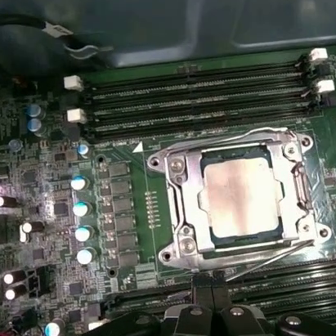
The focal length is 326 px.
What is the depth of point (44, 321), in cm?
17.9
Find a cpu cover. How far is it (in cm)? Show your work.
Position in the image: (185, 202)
Edge pixels: (170, 211), (307, 185)
Apparent size = √((307 − 170)² + (211 − 185)²) = 139 px
Actual size ≈ 8.3 cm
Distance from the camera = focal length × actual size ÷ apparent size = 326 × 8.3 ÷ 139 = 19.5 cm
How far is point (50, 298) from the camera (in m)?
0.18
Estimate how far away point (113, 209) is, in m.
0.19
